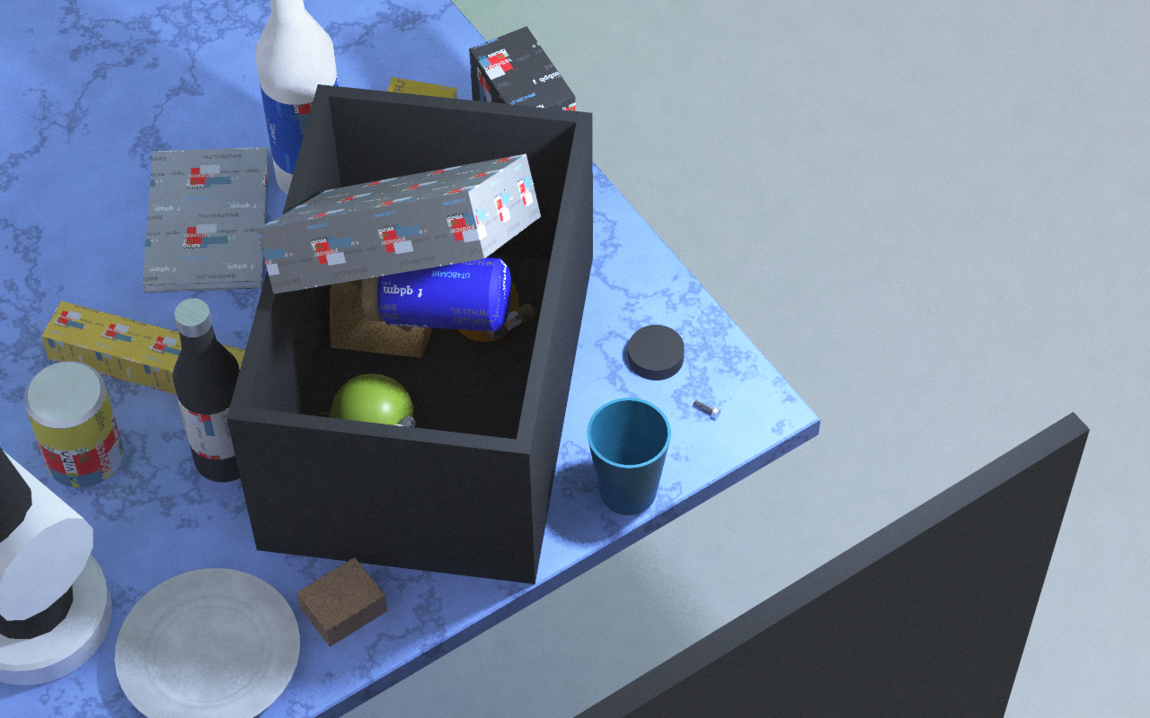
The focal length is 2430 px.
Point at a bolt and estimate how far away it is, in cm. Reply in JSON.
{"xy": [708, 408], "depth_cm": 232.1}
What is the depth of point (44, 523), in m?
2.024
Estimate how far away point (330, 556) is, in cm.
223.3
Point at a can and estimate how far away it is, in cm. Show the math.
Position in the image: (74, 424)
Endpoints: (54, 363), (94, 484)
Span in the image = sqrt((94 - 54)^2 + (484 - 363)^2) = 127 px
Real span: about 12.4 cm
Depth = focal length * real span / span in the image = 2430 * 12.4 / 127 = 237.3 cm
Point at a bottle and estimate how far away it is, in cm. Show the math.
Position in the image: (205, 391)
Endpoints: (175, 389), (234, 389)
Span in the image = 234 - 175 = 59 px
Real span: about 5.2 cm
Depth = focal length * real span / span in the image = 2430 * 5.2 / 59 = 214.2 cm
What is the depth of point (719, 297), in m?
3.397
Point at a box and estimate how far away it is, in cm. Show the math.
Position in the image: (400, 224)
Endpoints: (262, 250), (536, 200)
Span in the image = sqrt((536 - 262)^2 + (250 - 200)^2) = 279 px
Real span: about 24.9 cm
Depth = focal length * real span / span in the image = 2430 * 24.9 / 279 = 216.9 cm
